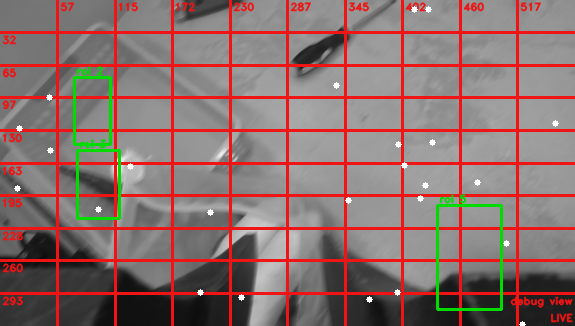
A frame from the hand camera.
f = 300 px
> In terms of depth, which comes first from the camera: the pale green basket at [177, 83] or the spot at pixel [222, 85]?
the pale green basket at [177, 83]
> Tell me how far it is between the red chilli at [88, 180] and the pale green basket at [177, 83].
about 19.3 centimeters
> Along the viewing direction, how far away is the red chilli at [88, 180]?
about 42.0 centimeters
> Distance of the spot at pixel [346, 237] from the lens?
about 37.2 centimeters
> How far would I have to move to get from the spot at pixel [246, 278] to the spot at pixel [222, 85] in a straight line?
about 39.9 centimeters
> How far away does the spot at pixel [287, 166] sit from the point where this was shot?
about 40.8 centimeters
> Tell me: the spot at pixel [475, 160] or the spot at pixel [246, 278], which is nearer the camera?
the spot at pixel [246, 278]
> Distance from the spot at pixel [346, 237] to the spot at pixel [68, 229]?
about 42.1 centimeters
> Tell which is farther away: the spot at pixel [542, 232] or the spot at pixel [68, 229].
the spot at pixel [68, 229]
